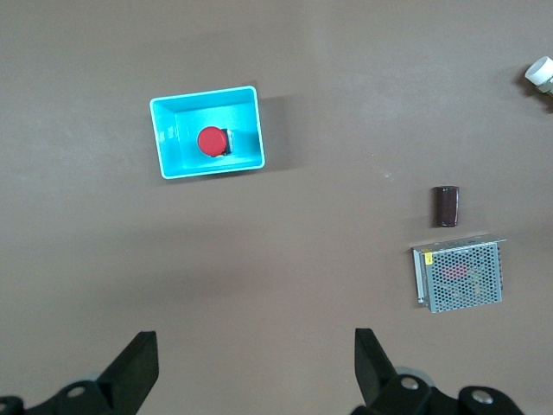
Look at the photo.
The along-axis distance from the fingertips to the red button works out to 29.0 cm.
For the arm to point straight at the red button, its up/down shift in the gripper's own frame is 13.0 cm up.
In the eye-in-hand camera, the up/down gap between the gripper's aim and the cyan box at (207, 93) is 19.1 cm up.
